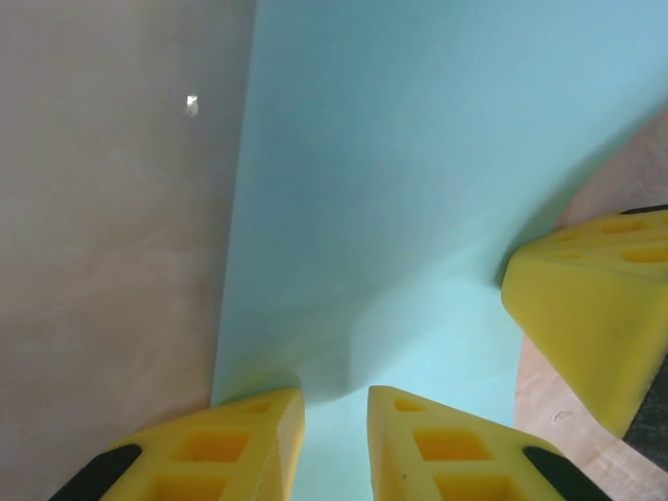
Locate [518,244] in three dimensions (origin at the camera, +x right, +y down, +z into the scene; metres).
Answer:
(0.050, -0.002, 0.108)

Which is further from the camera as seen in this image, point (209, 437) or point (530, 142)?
point (530, 142)

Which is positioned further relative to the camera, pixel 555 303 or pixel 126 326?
pixel 555 303

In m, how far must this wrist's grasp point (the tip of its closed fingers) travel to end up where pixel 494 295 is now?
0.05

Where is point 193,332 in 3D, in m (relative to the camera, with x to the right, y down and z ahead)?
(-0.023, 0.014, 0.072)

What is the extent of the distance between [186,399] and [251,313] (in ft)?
0.07

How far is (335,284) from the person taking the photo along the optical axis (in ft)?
0.27

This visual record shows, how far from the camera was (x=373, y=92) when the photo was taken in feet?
0.23

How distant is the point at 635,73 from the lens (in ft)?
0.34

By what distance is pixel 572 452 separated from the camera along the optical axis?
184mm

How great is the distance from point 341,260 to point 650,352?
55 millimetres

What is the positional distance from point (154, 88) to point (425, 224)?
0.06 m

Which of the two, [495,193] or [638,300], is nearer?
[638,300]

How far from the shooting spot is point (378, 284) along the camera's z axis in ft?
0.29

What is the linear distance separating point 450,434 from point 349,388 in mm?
32

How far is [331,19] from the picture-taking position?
6.2cm

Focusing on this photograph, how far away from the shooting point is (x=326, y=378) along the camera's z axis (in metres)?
0.09

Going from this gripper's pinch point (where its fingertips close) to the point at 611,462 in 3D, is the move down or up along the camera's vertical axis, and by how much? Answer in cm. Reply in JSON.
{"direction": "down", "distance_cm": 7.7}

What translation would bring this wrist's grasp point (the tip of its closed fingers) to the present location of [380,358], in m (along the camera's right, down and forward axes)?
(0.012, -0.009, 0.005)

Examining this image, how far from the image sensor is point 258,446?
0.211ft

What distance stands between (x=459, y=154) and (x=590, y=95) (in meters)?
0.04

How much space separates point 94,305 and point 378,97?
0.188 feet

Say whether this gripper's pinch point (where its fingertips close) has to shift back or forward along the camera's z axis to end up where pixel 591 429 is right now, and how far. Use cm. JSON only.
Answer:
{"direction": "forward", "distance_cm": 9.2}

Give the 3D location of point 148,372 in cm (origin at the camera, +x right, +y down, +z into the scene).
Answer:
(-3.1, 2.0, 7.1)

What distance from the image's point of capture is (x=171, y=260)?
0.215 ft
